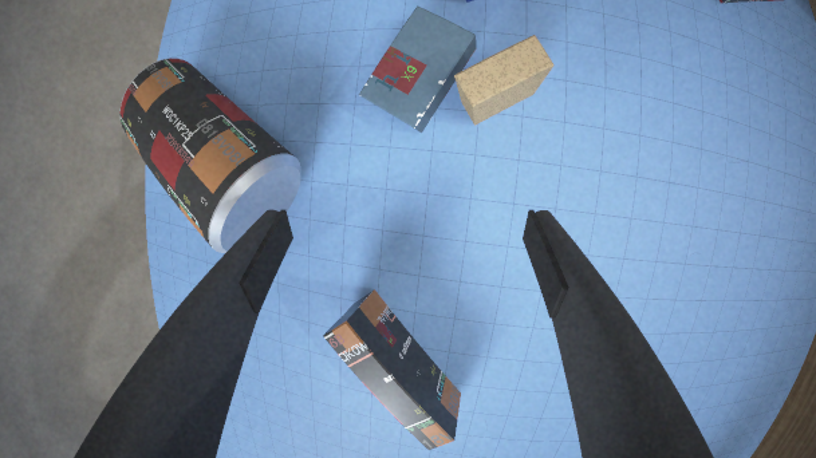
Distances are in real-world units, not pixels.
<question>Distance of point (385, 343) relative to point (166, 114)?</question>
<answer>approx. 166 mm</answer>
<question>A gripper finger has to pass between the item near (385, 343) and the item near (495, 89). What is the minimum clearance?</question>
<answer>approx. 108 mm</answer>
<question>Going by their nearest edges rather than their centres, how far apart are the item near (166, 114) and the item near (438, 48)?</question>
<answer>approx. 46 mm</answer>
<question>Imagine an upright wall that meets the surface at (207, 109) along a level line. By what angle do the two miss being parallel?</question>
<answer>approx. 31 deg</answer>
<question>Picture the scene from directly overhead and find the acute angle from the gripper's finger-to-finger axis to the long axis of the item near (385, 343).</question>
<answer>approx. 52 deg</answer>
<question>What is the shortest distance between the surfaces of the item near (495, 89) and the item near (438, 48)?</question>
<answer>approx. 9 mm</answer>
